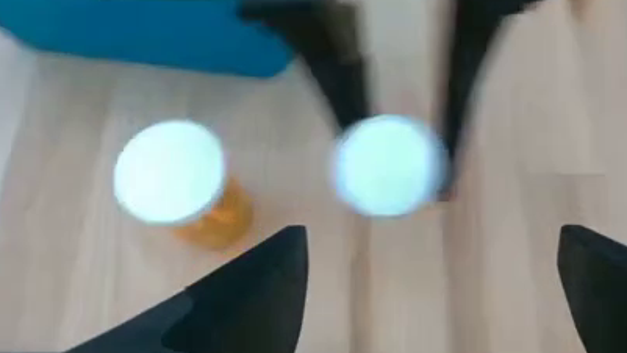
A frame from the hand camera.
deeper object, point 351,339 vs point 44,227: point 44,227
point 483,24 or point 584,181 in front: point 483,24
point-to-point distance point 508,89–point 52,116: 263 millimetres
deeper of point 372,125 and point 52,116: point 52,116
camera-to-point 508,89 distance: 286 millimetres
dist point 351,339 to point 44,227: 169 millimetres
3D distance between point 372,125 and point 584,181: 190 millimetres
